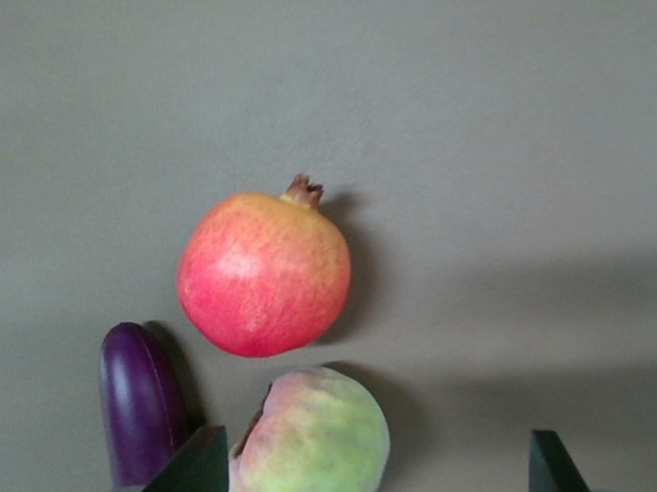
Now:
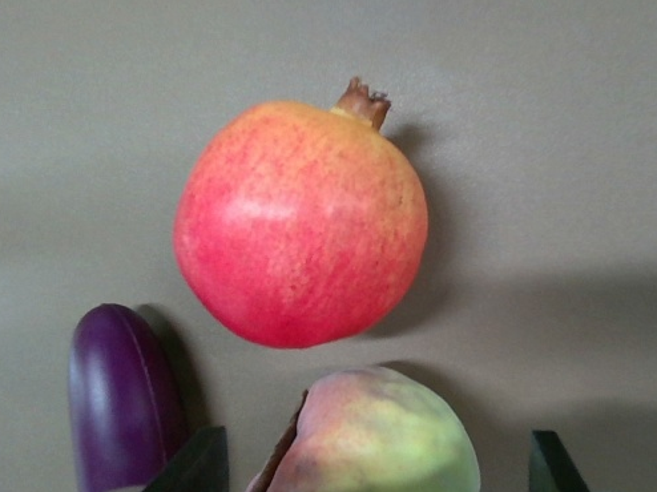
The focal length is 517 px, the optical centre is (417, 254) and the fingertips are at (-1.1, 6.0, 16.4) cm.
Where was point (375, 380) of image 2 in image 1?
[316, 377]
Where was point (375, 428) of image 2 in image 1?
[312, 409]
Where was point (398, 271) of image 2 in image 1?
[327, 307]
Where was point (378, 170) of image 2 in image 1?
[310, 245]
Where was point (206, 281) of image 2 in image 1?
[200, 317]
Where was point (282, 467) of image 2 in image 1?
[252, 435]
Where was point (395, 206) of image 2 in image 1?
[322, 267]
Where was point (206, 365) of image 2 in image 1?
[199, 365]
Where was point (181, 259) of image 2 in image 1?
[183, 302]
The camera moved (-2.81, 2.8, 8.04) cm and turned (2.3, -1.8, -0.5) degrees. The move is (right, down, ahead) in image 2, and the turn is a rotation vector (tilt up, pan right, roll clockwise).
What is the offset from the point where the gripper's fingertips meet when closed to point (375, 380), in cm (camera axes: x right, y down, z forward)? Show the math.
Match in image 1: (316, 377)
Lens distortion: small
With the camera's turn undone = (316, 377) rotated by (-2.3, 1.8, 0.5) degrees = (331, 398)
Disparity in x = 331 - 375 = -44 px
Pixels from centre = 331 - 417 = -86 px
Depth = (focal length × move right - pixels from centre × move ahead) / disparity = (517 × (-2.81) - (-86) × 8.04) / (-44) = (-1452.77 - (-691.44)) / (-44) = -761.33 / (-44) = 17.3 cm
Right of the camera = (x - centre x) × depth / focal length = (375 - 417) × 17.3 / 517 = -1.4 cm
Down from the camera = (y - centre y) × depth / focal length = (380 - 254) × 17.3 / 517 = 4.2 cm
Offset = (right, down, depth) - fingertips = (-1.4, 4.2, 17.3) - (-1.1, 6.0, 16.4) = (-0.3, -1.8, 0.9) cm
Between the fingers? maybe
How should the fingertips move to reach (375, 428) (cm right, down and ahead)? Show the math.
Match in image 1: (312, 409)
Lens distortion: small
With the camera's turn undone = (312, 409) rotated by (-2.3, 1.8, 0.5) degrees = (326, 430)
Disparity in x = 326 - 375 = -49 px
Pixels from centre = 326 - 417 = -91 px
Depth = (focal length × move right - pixels from centre × move ahead) / disparity = (517 × (-2.81) - (-91) × 8.04) / (-49) = (-1452.77 - (-731.64)) / (-49) = -721.13 / (-49) = 14.7 cm
Right of the camera = (x - centre x) × depth / focal length = (375 - 417) × 14.7 / 517 = -1.2 cm
Down from the camera = (y - centre y) × depth / focal length = (428 - 254) × 14.7 / 517 = 4.9 cm
Offset = (right, down, depth) - fingertips = (-1.2, 4.9, 14.7) - (-1.1, 6.0, 16.4) = (-0.1, -1.1, -1.7) cm
Between the fingers? maybe
